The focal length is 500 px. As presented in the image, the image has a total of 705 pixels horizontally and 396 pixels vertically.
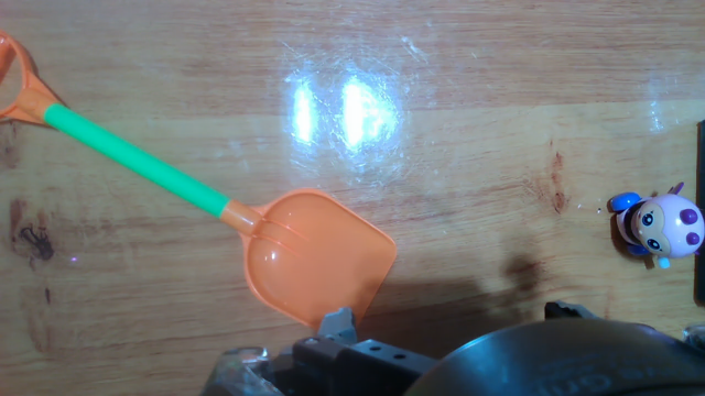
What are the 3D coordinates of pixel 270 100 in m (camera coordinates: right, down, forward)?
(-0.076, -0.086, 0.424)

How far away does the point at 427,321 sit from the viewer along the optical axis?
1.407ft

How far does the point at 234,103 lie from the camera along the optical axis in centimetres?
42.5

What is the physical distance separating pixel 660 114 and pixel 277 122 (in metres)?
0.323

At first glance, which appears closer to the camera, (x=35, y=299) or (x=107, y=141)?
(x=107, y=141)

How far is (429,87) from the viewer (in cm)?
42.3

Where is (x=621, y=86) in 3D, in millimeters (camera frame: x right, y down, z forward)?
(220, -97, 421)

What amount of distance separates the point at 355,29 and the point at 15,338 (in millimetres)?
396

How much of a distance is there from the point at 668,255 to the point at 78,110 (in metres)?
0.479

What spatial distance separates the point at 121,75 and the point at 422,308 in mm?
324

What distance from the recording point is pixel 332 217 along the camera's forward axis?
402 millimetres

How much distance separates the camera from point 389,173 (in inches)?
16.76

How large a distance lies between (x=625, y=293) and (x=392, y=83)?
266 millimetres

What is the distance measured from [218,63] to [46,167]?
172mm

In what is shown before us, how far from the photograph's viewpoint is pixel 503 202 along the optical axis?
1.395 feet

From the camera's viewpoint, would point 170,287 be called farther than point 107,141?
Yes

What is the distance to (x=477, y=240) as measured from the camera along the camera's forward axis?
1.399 ft

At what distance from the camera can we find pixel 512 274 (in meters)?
0.427

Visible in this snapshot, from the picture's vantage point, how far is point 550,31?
0.421 m

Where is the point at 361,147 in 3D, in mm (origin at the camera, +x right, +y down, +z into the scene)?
(2, -46, 425)
